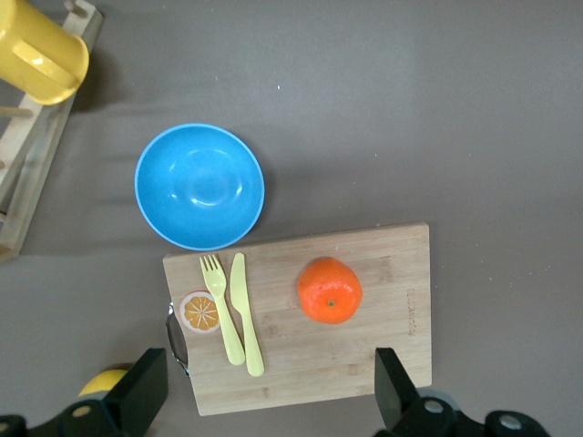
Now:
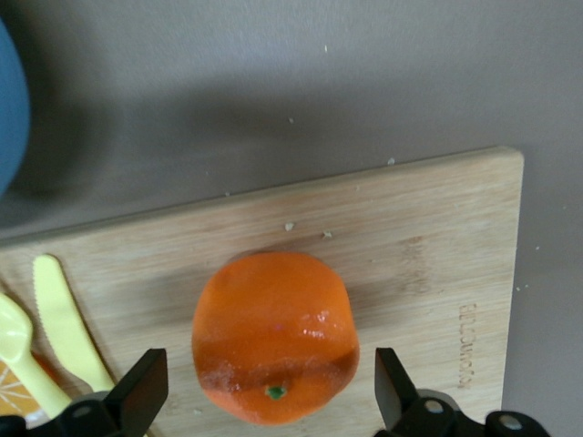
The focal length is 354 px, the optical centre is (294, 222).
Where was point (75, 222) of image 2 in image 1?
[248, 241]
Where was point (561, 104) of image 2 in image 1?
[444, 206]
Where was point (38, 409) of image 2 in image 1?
[217, 324]
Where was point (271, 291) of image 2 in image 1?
[332, 268]
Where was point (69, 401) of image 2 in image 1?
[232, 323]
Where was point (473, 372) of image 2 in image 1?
[415, 326]
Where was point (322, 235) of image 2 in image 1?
[349, 252]
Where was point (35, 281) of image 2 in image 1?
[233, 263]
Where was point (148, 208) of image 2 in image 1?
[279, 237]
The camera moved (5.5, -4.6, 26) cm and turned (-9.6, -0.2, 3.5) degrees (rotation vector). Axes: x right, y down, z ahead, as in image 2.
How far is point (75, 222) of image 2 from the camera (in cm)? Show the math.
Match in image 1: (248, 241)
Lens distortion: small
Corrected for the turn = (248, 241) rotated by (9.6, 0.2, -3.5) degrees = (248, 184)
Disparity in x = 248 - 75 = 173 px
Pixels from centre = 248 - 294 = -46 px
Depth = (focal length * move right - pixels from centre * move ahead) / disparity = (354 * 5.5 - (-46) * 26) / 173 = (1947 - (-1196)) / 173 = 3143 / 173 = 18.2 cm
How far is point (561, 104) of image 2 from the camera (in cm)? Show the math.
Match in image 1: (444, 206)
Lens distortion: small
Corrected for the turn = (444, 206) rotated by (9.6, 0.2, -3.5) degrees = (446, 136)
Disparity in x = 446 - 561 = -115 px
Pixels from centre = 446 - 294 = 152 px
Depth = (focal length * move right - pixels from centre * move ahead) / disparity = (354 * 5.5 - 152 * 26) / (-115) = (1947 - 3952) / (-115) = -2005 / (-115) = 17.4 cm
